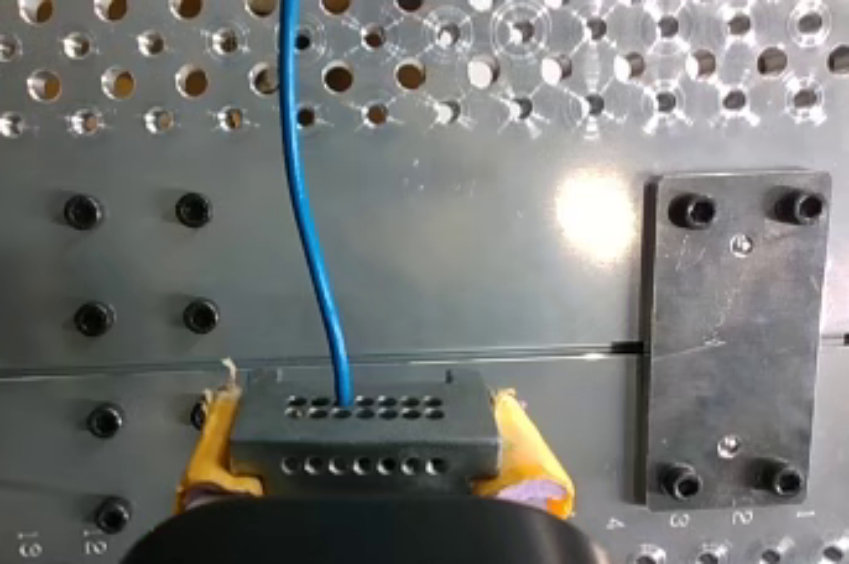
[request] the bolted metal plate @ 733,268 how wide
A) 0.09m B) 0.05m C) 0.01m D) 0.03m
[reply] B
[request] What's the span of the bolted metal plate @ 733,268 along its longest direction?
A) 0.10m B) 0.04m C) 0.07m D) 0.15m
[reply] A
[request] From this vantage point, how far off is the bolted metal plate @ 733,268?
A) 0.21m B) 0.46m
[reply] A
